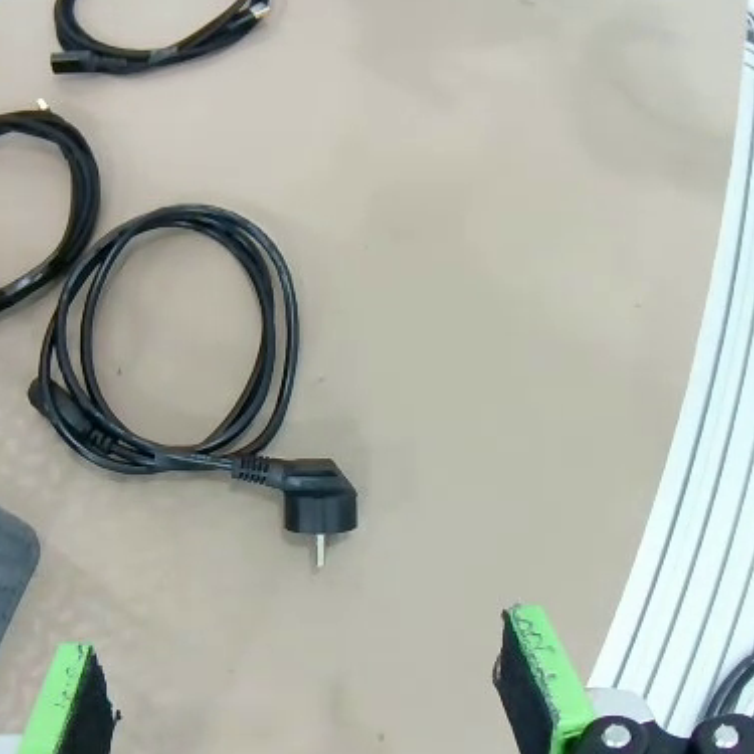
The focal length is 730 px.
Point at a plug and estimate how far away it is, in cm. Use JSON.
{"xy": [318, 509], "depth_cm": 35.6}
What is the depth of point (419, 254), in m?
0.43
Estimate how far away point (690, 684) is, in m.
0.50
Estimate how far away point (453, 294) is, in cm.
42.3
